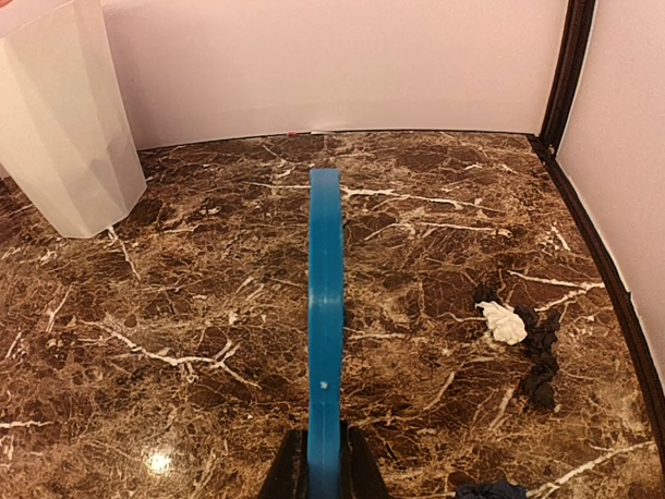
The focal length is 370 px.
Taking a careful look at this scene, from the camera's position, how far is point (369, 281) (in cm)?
36.1

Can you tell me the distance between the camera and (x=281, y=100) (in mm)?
546

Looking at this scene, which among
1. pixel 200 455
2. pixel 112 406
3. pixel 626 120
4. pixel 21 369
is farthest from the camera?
pixel 626 120

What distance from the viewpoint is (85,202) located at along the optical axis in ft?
1.309

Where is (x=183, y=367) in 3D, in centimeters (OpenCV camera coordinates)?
(-13.5, 10.7, 30.9)

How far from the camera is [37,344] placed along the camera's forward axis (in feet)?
1.072

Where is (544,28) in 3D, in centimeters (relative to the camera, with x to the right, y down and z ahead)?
(31.8, -32.8, 42.9)

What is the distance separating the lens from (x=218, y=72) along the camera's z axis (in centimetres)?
50.8

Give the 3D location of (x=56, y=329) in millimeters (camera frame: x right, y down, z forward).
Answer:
(-316, 92, 341)

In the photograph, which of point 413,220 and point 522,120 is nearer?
point 413,220

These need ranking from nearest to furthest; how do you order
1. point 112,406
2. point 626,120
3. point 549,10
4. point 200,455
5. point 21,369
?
point 200,455
point 112,406
point 21,369
point 626,120
point 549,10

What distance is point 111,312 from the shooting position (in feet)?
1.163

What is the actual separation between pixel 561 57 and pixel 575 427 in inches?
19.95

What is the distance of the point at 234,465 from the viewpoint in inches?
9.82

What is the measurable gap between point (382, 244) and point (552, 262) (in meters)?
0.190

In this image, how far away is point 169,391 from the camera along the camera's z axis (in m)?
0.293

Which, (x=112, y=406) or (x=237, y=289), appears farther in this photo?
(x=237, y=289)

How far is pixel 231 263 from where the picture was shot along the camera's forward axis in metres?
0.389

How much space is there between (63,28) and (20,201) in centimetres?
43.9

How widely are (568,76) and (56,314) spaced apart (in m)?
0.773

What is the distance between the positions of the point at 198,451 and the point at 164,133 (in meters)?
0.525

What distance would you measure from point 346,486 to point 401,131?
534 mm

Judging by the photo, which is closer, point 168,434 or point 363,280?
point 168,434
